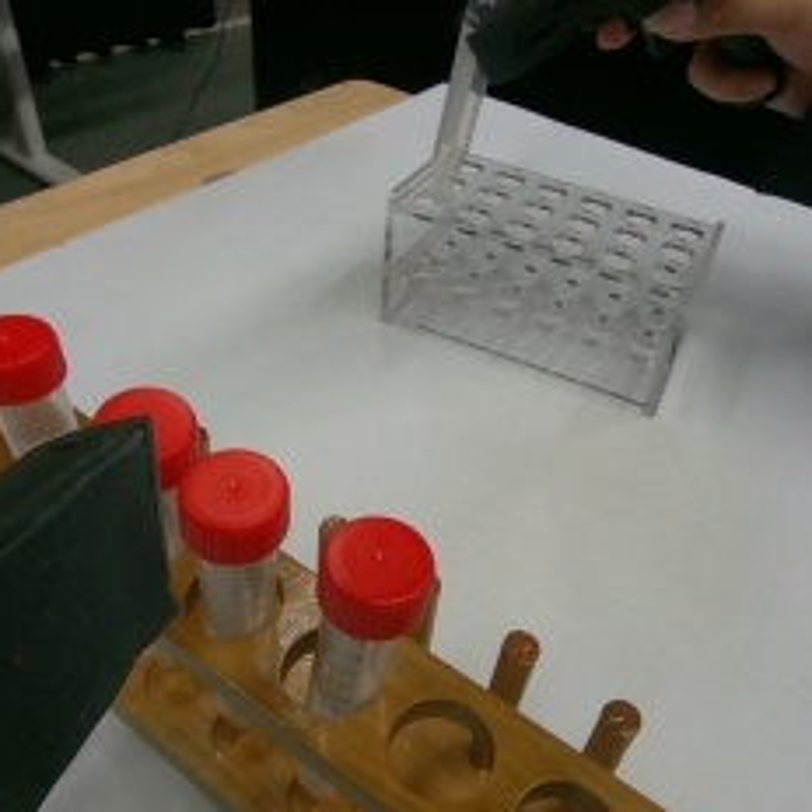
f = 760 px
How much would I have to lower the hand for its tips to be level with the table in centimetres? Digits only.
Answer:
16.3
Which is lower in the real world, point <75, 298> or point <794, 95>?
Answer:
point <75, 298>
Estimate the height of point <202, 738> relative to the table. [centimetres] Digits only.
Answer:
1.6
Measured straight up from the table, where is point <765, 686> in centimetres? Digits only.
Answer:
0.0
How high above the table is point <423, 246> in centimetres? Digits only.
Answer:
5.1
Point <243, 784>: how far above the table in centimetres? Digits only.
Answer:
1.6
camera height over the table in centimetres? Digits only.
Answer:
24.3
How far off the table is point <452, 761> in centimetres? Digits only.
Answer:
1.5
